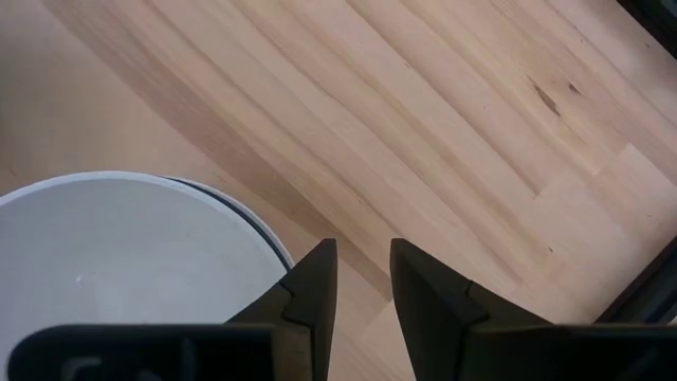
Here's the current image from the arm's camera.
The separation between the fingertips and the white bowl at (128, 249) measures 10.8 cm.
